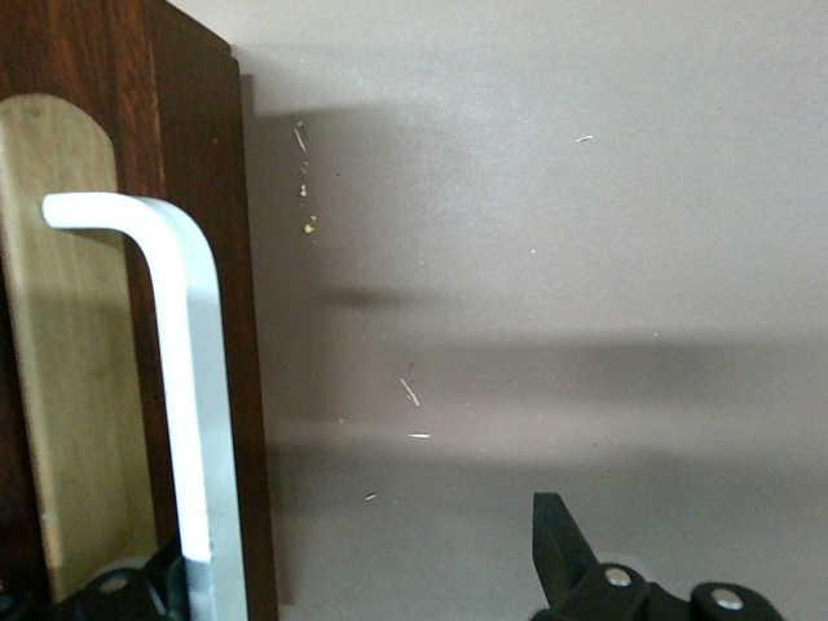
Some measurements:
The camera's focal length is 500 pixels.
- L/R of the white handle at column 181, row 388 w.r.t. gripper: left
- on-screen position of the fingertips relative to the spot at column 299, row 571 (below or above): above
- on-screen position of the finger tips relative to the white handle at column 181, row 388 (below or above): below
